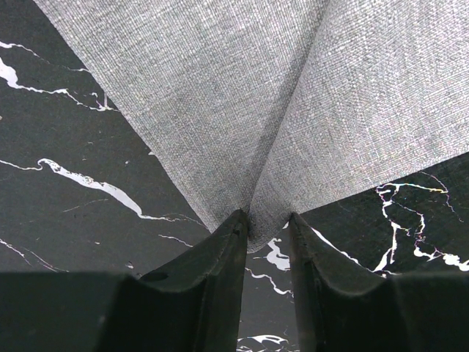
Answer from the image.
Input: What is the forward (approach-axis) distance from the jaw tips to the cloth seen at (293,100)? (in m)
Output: 0.018 m.
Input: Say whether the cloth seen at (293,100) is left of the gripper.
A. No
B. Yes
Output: A
